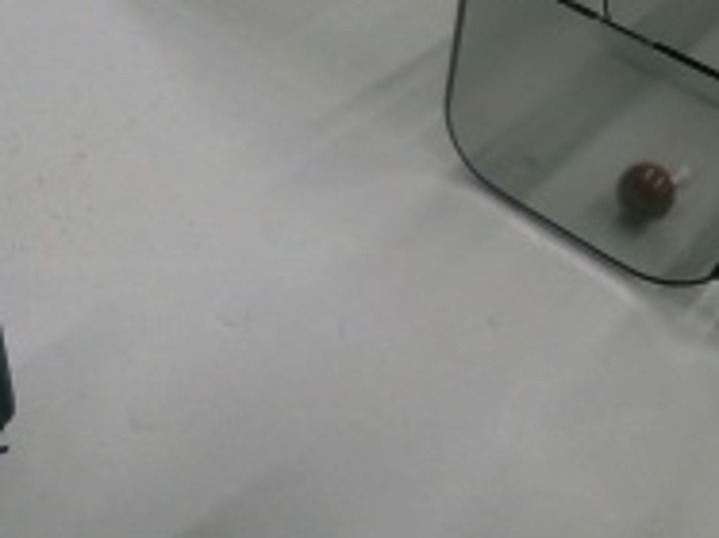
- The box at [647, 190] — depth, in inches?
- 6.0 in
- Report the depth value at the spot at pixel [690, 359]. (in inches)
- 5.7 in
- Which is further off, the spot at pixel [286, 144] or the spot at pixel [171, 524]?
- The spot at pixel [286, 144]
